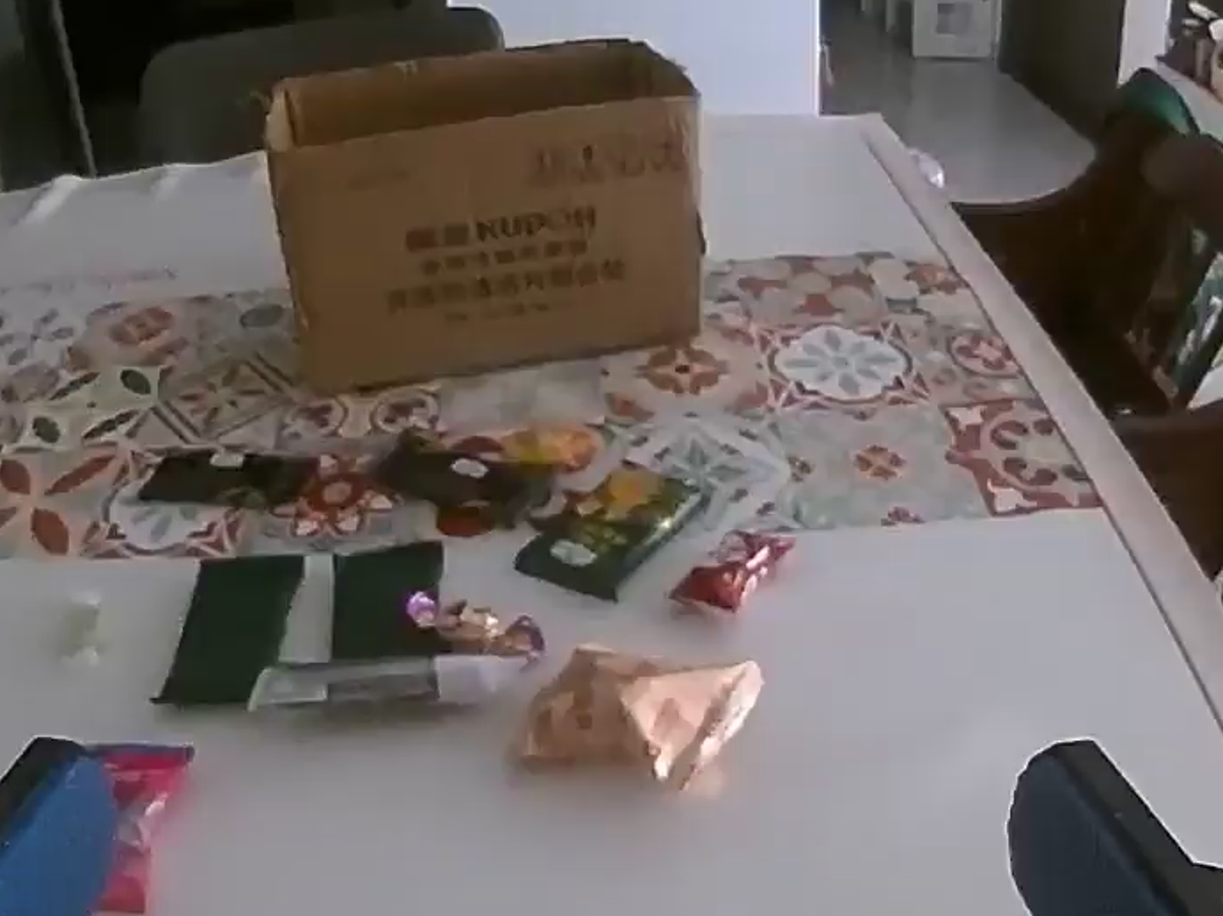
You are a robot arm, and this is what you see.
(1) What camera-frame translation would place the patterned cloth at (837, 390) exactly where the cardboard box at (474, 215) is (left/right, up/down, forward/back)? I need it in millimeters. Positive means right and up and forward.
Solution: -199, 92, -22
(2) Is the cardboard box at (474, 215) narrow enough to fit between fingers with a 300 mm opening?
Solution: yes
